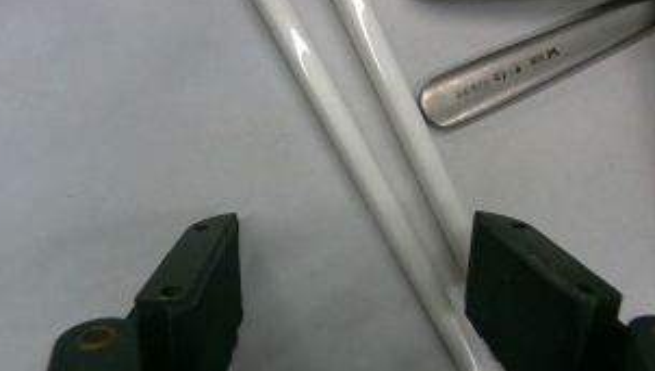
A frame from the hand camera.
Q1. Let me check the distance from the spot at column 304, row 103 to the spot at column 640, row 29. I need it in cm.
A1. about 9.3 cm

Q2. The spot at column 575, row 165 farther than the spot at column 98, row 263 by (cm)?
A2. about 2.3 cm

Q3. Need depth of the spot at column 599, row 16 from the camera. I need it in cm.
A3. about 12.6 cm

Q4. What is the distance between the camera and the spot at column 304, row 103 (cm)?
A4. about 11.3 cm

Q5. In this photo, does the spot at column 640, row 29 lie less than 20 cm from the point the shot was taken from? Return a boolean.
A5. true

Q6. Estimate how far from the lens the spot at column 428, row 72 is. I need it in cm.
A6. about 12.0 cm

Q7. The spot at column 189, row 14 closer than 20 cm to the lens? Return a boolean.
A7. true

